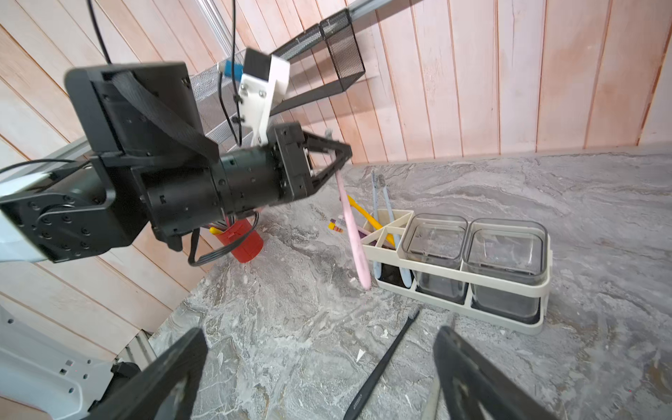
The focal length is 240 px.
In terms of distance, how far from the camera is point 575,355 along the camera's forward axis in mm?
297

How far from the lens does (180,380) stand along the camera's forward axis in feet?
0.250

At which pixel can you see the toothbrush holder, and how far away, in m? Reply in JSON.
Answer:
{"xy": [509, 279], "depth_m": 0.283}

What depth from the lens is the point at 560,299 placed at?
340 millimetres

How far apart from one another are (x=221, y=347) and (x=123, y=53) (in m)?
0.745

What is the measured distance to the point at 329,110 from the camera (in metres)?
0.799

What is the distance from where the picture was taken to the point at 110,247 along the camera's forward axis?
18.9 centimetres

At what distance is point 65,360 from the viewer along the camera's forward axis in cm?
30.5

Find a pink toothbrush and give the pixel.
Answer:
(354,233)

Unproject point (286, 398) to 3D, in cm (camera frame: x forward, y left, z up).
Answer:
(38.3, 8.1, -28.5)

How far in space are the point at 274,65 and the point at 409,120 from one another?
521 mm

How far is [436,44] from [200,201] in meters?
0.576

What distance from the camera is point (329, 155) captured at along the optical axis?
0.262 meters

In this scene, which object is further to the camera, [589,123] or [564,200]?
[589,123]

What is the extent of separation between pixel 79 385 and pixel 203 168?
37.3 centimetres

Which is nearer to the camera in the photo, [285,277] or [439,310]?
[439,310]

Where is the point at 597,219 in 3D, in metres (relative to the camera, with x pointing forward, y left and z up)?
(0.394, -0.403, -0.014)

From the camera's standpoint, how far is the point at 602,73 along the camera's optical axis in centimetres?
43.1
